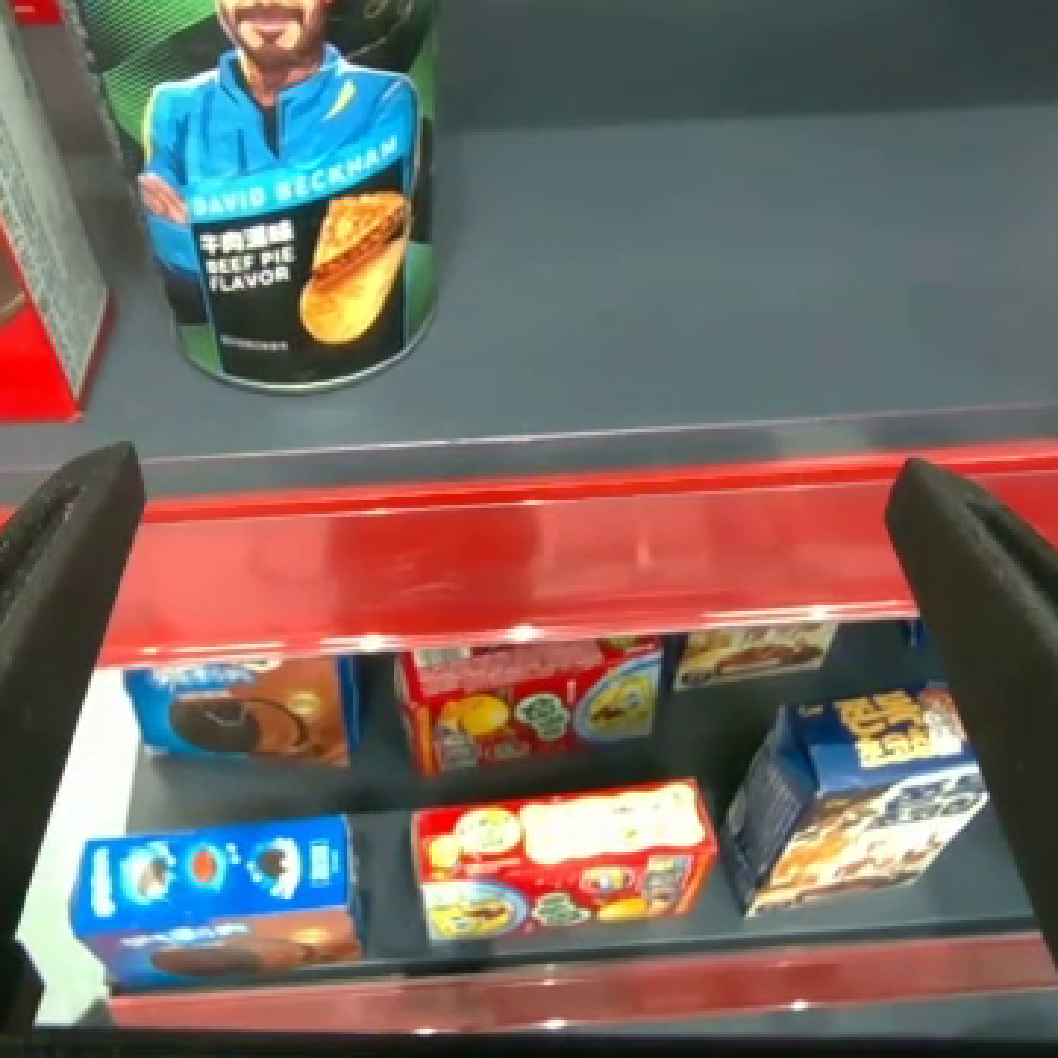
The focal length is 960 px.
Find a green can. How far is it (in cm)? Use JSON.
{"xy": [271, 92], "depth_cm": 17.8}
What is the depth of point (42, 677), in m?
0.096
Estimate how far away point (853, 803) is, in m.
0.442
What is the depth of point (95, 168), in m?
0.282
